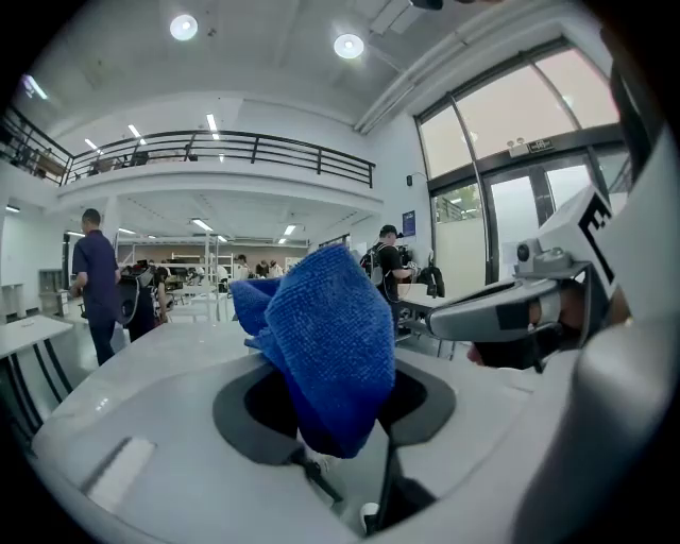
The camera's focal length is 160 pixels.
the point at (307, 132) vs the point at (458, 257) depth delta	2.0 feet
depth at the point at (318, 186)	9.1 feet
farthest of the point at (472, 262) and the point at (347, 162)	the point at (347, 162)
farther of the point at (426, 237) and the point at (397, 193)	the point at (397, 193)
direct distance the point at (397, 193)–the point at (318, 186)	5.2 feet
